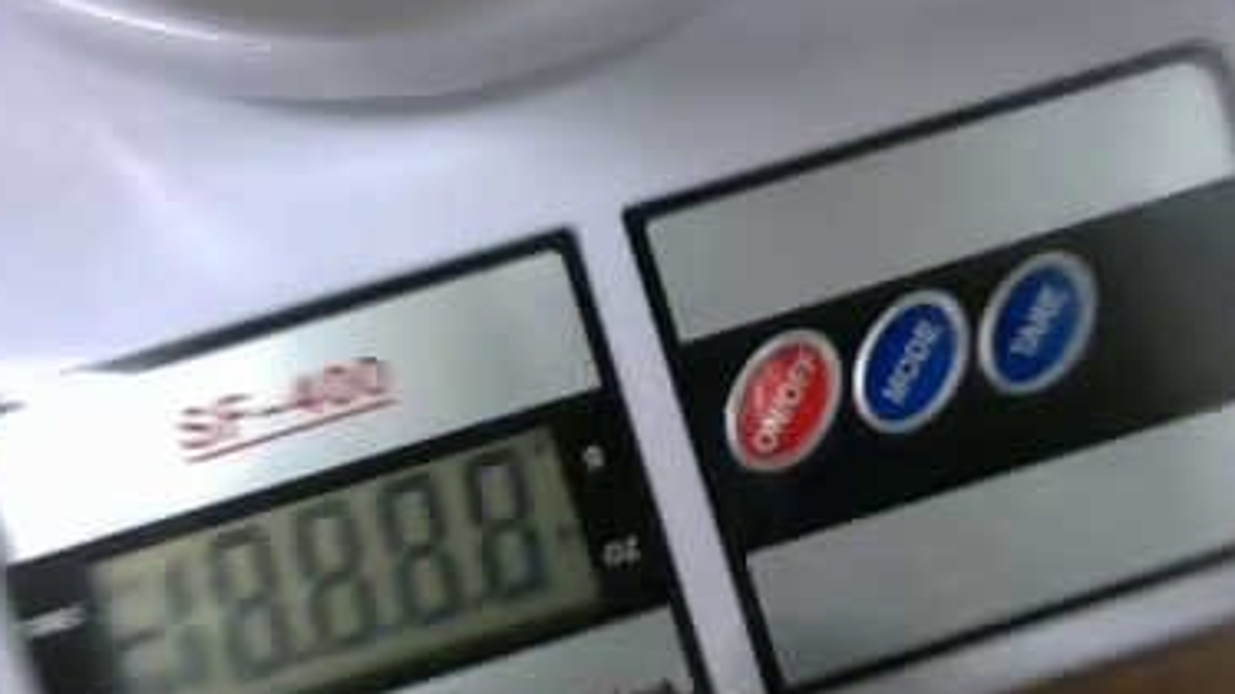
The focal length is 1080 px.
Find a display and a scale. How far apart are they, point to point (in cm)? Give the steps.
Display: pixel (272, 606), depth ≈ 11.2 cm
Scale: pixel (754, 361), depth ≈ 11.4 cm
Offset in the image plane ≈ 5.7 cm
Depth offset = 11.4 - 11.2 = 0.2 cm
Distance = √(offset in the image plane² + depth offset²) = √(5.7² + 0.2²) = 5.7 cm
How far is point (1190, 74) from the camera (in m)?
0.116
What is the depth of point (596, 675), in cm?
11.3
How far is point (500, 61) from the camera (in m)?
0.106
